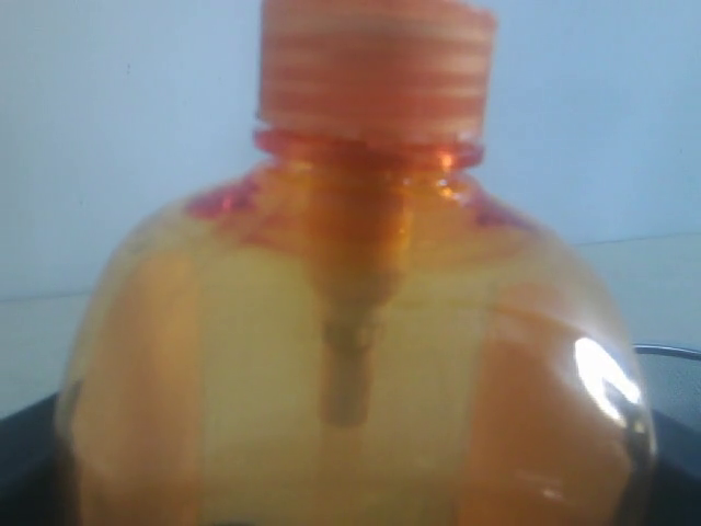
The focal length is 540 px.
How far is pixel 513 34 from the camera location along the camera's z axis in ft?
1.444

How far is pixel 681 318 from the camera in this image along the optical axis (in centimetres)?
43.1

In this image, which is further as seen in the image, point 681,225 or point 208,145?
point 681,225

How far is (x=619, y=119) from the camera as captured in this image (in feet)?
1.642

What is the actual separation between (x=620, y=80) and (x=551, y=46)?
0.081 metres

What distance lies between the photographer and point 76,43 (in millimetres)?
370

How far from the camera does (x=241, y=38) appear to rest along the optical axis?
1.290ft

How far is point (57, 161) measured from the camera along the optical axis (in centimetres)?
39.8

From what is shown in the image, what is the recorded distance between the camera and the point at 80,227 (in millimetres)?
422

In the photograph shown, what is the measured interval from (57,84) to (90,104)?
0.023m

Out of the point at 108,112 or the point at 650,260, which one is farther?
the point at 650,260

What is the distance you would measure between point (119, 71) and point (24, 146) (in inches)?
3.43

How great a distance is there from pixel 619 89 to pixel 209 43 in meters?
0.355

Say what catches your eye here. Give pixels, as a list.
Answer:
- orange soap bottle (351, 362)

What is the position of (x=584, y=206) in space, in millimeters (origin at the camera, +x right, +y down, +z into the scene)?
(233, -32, 536)

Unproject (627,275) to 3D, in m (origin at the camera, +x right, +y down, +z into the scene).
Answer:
(0.250, 0.033, 0.488)

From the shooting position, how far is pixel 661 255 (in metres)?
0.525
